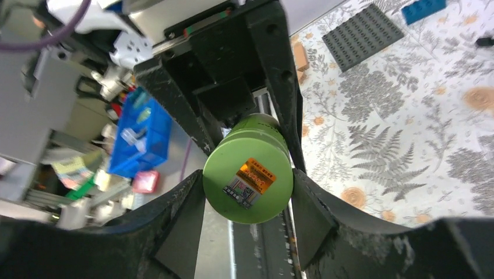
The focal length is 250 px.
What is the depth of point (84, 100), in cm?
249.1
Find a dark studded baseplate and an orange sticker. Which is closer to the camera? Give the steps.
Dark studded baseplate: pixel (367, 32), depth ≈ 53.0 cm
Orange sticker: pixel (253, 172), depth ≈ 13.2 cm
Depths: 13.2 < 53.0
Answer: orange sticker
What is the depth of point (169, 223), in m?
0.08
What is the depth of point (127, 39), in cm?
44.2
